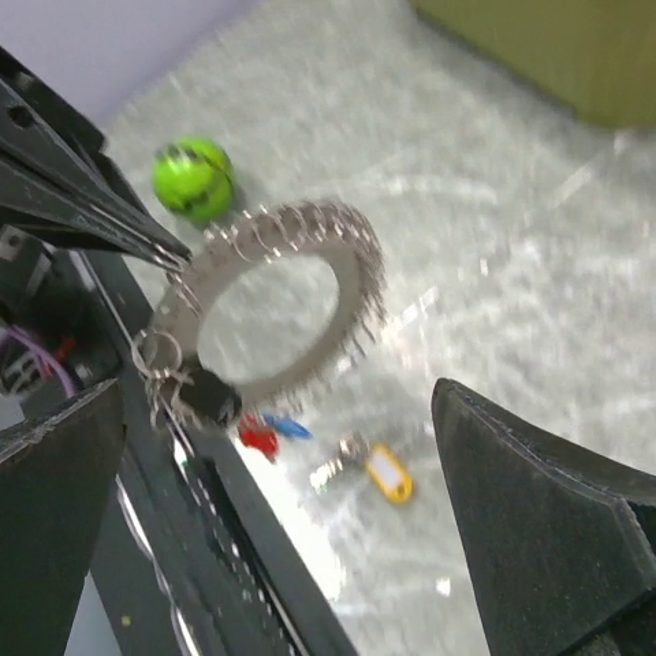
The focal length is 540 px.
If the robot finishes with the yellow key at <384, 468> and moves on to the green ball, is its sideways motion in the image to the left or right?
left
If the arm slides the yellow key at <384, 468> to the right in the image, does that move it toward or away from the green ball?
away from
